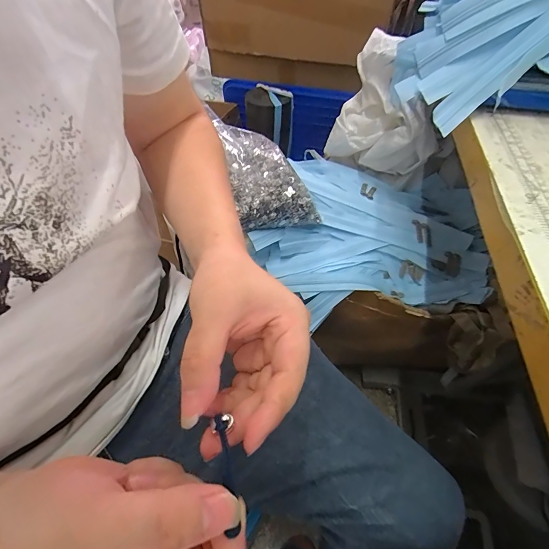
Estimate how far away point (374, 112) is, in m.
0.523
